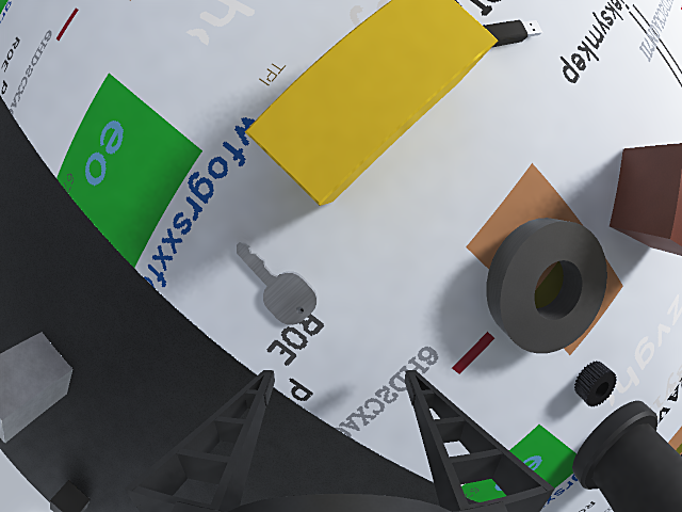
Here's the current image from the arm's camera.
[request] Which object lies further away from the lens, the surface at (274, 397) or the plug at (513, 31)?
[reply] The surface at (274, 397).
[request] whether the box at (369, 92) is farther from the viewer than the surface at (45, 326)
[reply] No.
[request] please estimate depth for the key at (281, 289)
[reply] About 0.161 m.
[request] What's the length of the vector from the plug at (513, 31) to the box at (369, 92)?
[reply] About 0.107 m.
[request] Which is the more distant of the block at (650, 196) and the gear at (593, 381)?
[reply] The gear.
